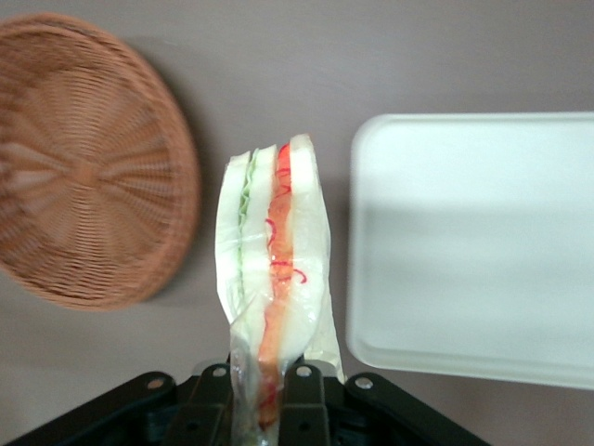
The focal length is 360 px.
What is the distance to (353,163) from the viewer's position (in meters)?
0.358

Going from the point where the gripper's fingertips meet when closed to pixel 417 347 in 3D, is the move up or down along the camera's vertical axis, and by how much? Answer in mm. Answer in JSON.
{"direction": "down", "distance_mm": 79}

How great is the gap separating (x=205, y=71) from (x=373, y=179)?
201 mm

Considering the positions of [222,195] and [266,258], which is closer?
[266,258]

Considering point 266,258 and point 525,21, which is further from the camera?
point 525,21

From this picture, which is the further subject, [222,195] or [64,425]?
[222,195]

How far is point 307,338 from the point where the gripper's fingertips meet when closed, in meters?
0.041

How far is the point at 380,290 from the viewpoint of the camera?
0.384 m

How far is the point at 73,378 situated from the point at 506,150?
0.599 meters

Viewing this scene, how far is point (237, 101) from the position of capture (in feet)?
1.192

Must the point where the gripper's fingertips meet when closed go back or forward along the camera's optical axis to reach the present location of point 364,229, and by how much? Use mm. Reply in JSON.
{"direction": "forward", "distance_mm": 207}

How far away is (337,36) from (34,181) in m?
0.373

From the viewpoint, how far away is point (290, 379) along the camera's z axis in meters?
0.112

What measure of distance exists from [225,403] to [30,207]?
1.470 ft

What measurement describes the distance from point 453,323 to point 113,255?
1.271 feet

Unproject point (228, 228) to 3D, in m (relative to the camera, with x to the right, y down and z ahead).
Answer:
(-0.031, 0.000, 0.160)

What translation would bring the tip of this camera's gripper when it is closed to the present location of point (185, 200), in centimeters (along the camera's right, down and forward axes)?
(-9.5, -7.8, 17.2)

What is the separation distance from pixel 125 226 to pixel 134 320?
0.128 m

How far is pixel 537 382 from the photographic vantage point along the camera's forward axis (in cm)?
37.7

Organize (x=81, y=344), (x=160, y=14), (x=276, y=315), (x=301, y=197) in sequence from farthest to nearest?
(x=81, y=344) > (x=160, y=14) > (x=301, y=197) > (x=276, y=315)

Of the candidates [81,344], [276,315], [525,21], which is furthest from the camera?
[81,344]

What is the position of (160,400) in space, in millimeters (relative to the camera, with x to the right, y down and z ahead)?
(-40, 50, 104)

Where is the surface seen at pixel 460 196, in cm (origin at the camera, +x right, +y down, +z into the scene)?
(15.5, -3.0, 34.6)

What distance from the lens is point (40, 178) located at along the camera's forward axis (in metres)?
0.412

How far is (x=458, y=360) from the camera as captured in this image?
38.6cm

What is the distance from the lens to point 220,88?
0.363m

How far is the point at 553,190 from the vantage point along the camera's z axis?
0.329 metres
